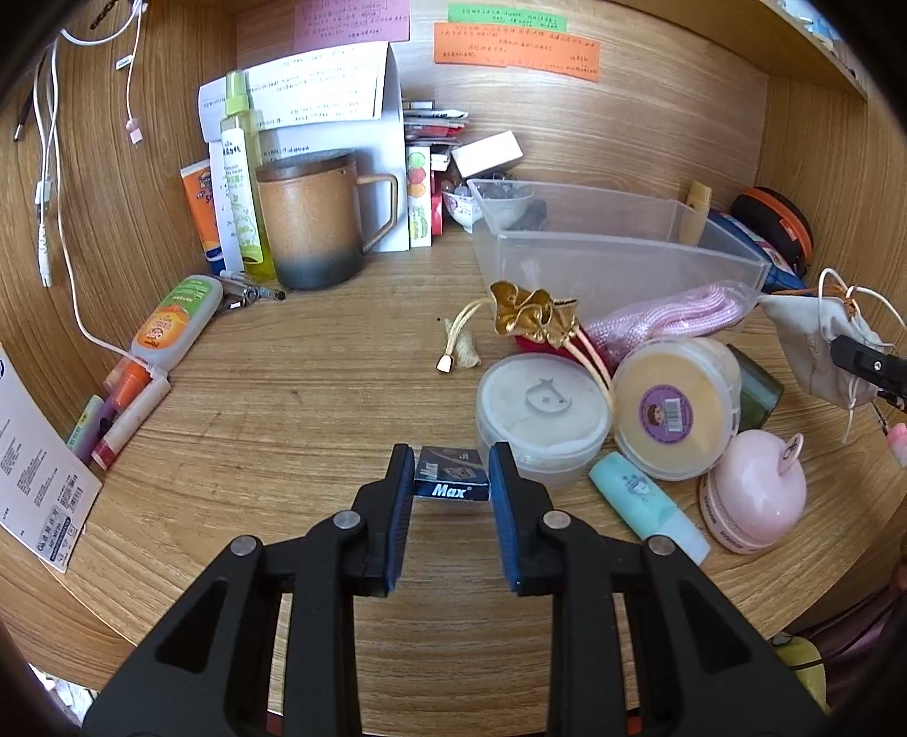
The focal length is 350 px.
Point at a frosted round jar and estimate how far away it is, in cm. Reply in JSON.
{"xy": [539, 402], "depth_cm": 15.3}
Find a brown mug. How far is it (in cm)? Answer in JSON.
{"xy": [310, 195], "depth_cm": 22.8}
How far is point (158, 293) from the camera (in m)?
0.237
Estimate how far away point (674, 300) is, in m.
0.168
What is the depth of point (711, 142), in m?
0.331
